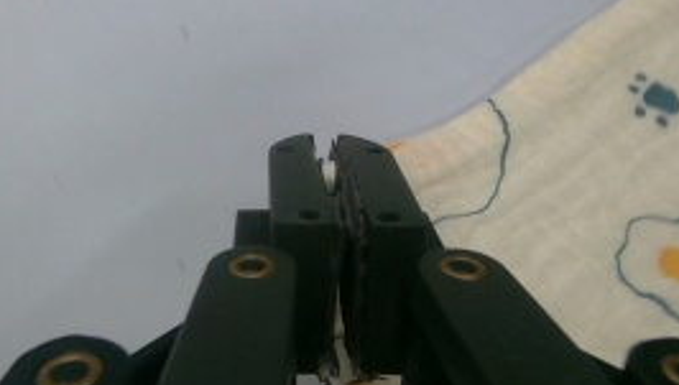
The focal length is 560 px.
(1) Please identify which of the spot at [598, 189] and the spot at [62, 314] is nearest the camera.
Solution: The spot at [62, 314]
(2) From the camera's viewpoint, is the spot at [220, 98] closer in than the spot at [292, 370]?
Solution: No
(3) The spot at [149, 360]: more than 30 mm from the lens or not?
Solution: Yes
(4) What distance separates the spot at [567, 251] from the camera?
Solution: About 134 mm
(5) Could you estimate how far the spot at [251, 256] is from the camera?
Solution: About 77 mm
